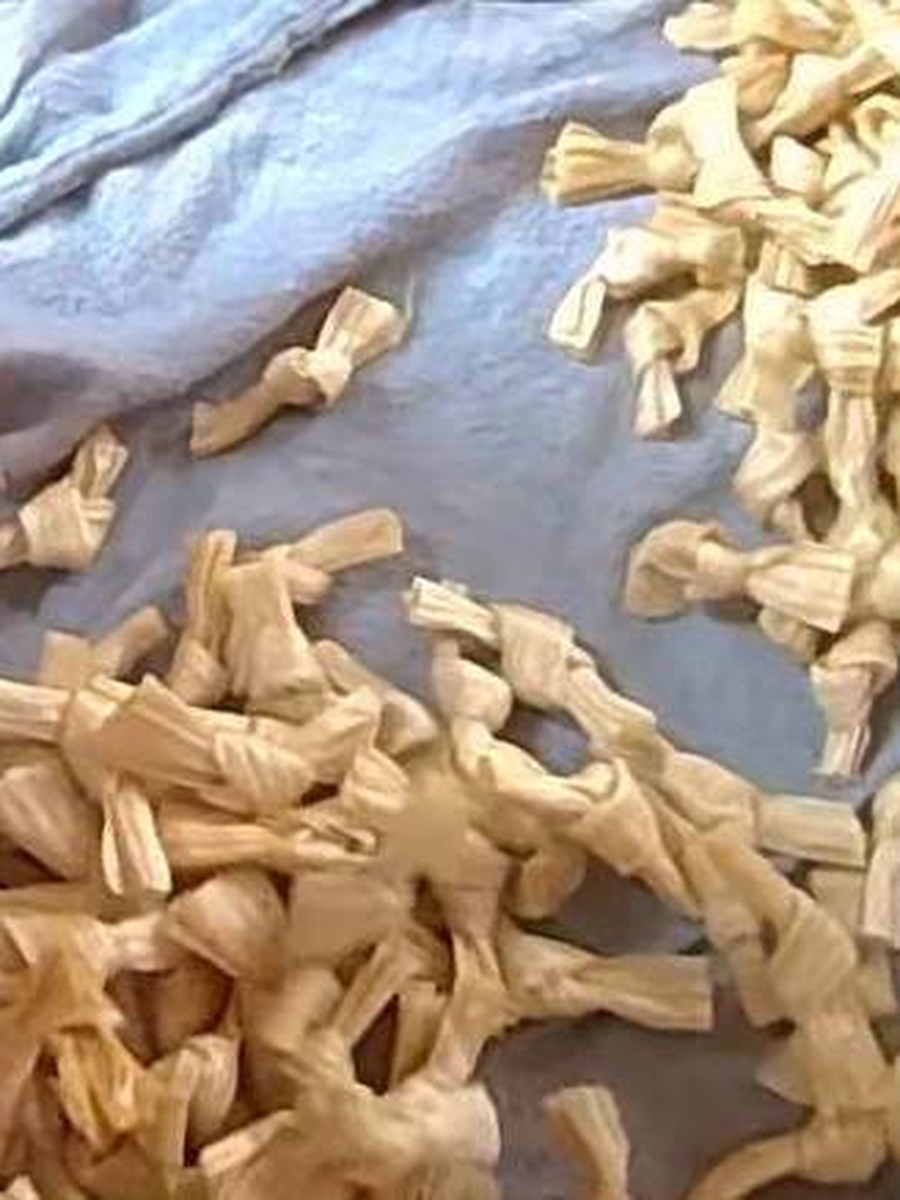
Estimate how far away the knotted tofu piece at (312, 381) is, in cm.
51.3
